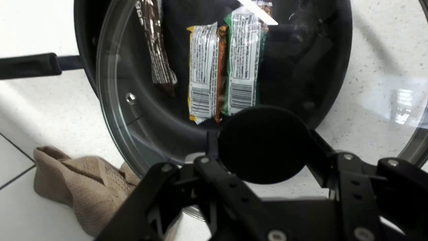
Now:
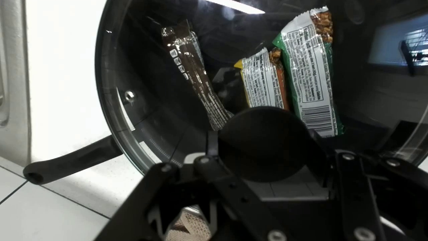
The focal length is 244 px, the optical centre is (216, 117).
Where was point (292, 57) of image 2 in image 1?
[234, 34]
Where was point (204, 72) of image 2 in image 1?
[159, 24]
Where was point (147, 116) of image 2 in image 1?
[94, 49]
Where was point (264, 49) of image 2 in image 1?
[216, 22]
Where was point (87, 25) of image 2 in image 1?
out of view
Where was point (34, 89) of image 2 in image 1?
out of view
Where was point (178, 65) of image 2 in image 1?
[137, 9]
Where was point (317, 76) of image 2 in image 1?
[248, 57]
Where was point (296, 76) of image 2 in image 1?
[232, 52]
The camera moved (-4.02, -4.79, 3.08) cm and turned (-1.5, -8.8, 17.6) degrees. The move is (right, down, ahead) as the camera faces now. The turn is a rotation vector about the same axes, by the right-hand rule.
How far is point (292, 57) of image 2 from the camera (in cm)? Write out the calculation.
Match in image 1: (234, 34)
Lens distortion: small
With the camera's turn undone = (234, 34) rotated by (1.5, 8.8, -17.6) degrees = (244, 18)
Shift in x = 244 - 292 = -48 px
Pixels from centre = 244 - 216 = 28 px
Depth = (focal length × move right - pixels from centre × move ahead) / shift = (244 × (-4.02) - 28 × 3.08) / (-48) = (-980.88 - 86.24) / (-48) = -1067.12 / (-48) = 22.2 cm
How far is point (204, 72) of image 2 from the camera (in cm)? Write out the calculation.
Match in image 1: (159, 24)
Lens distortion: small
With the camera's turn undone = (159, 24) rotated by (1.5, 8.8, -17.6) degrees = (171, 35)
Shift in y = 35 - 72 = -37 px
Pixels from centre = 35 - 117 = -82 px
Depth = (focal length × move down - pixels from centre × move ahead) / shift = (244 × (-4.79) - (-82) × 3.08) / (-37) = (-1168.76 - (-252.56)) / (-37) = -916.2 / (-37) = 24.8 cm
